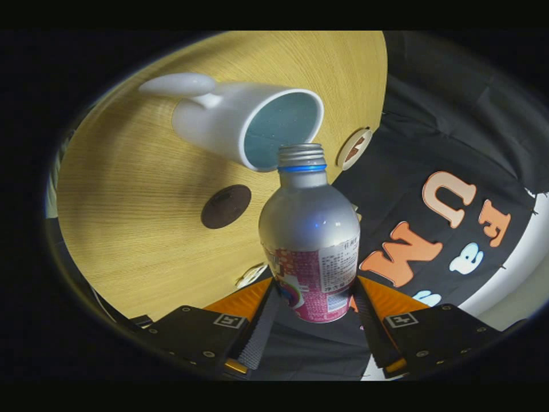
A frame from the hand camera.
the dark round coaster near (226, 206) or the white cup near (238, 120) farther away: dark round coaster
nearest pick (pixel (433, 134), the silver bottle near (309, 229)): silver bottle near (309, 229)
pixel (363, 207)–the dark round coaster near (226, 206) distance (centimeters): 68.8
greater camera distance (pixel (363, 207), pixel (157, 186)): pixel (363, 207)
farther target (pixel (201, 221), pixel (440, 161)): pixel (440, 161)
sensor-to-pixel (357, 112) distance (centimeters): 51.1
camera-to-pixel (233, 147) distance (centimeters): 11.8
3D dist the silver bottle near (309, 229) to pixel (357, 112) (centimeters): 62.1
